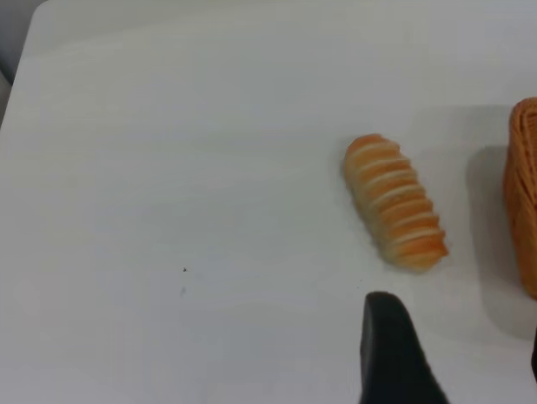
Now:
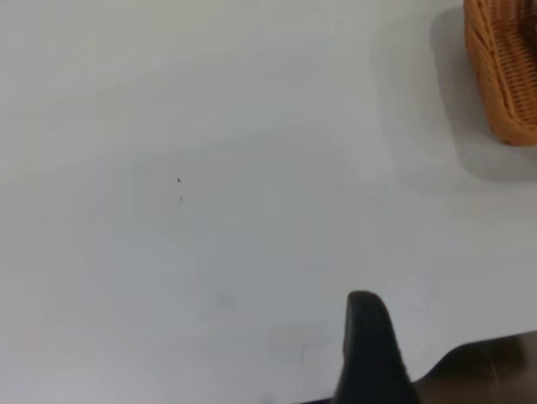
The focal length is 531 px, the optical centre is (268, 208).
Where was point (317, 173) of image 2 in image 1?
[330, 292]
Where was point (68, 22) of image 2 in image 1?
[105, 89]
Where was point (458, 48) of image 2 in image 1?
[494, 189]
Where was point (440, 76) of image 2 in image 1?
[473, 214]
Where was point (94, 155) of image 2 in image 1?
[99, 228]
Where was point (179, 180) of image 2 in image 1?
[182, 272]
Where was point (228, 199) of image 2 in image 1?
[230, 303]
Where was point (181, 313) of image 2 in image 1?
out of view
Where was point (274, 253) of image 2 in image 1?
[268, 374]
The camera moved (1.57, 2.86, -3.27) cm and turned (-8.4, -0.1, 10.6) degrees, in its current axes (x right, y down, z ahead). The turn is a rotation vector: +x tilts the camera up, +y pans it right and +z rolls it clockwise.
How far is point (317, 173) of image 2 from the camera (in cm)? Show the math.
In image 1: (330, 292)
Lens distortion: small
With the camera's turn undone = (330, 292) rotated by (8.4, 0.1, -10.6) degrees = (337, 201)
Parallax in y = 201 - 173 = 28 px
Pixels from centre = 201 - 208 = -7 px
Depth = (focal length × move down - pixels from centre × move ahead) / parallax = (531 × 2.86 - (-7) × (-3.27)) / 28 = (1518.66 - 22.89) / 28 = 1495.77 / 28 = 53.4 cm
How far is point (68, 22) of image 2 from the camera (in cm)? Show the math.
In image 1: (105, 89)
Lens distortion: small
With the camera's turn undone = (105, 89) rotated by (8.4, 0.1, -10.6) degrees = (72, 38)
Parallax in y = 38 - 22 = 16 px
Pixels from centre = 38 - 208 = -170 px
Depth = (focal length × move down - pixels from centre × move ahead) / parallax = (531 × 2.86 - (-170) × (-3.27)) / 16 = (1518.66 - 555.9) / 16 = 962.76 / 16 = 60.2 cm
